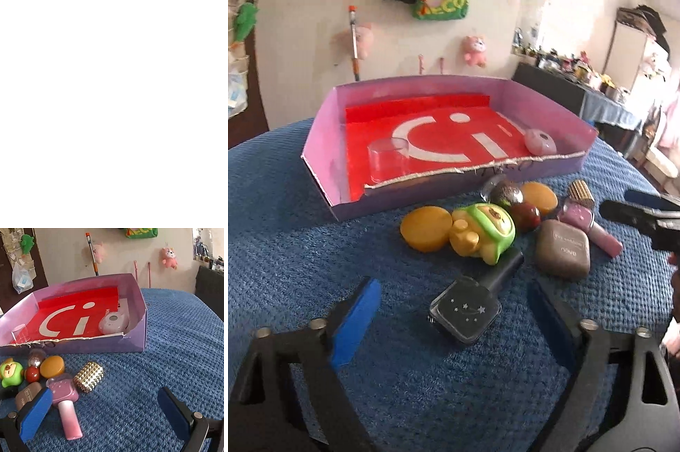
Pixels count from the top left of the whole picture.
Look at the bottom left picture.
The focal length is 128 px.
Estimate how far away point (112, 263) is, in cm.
108.5
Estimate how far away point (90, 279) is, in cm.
30.0
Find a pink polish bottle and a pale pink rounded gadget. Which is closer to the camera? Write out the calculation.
Pink polish bottle: at (65, 400), depth ≈ 12.5 cm
Pale pink rounded gadget: at (114, 322), depth ≈ 19.5 cm
Depths: 12.5 < 19.5
Closer: pink polish bottle
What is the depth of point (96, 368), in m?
0.142
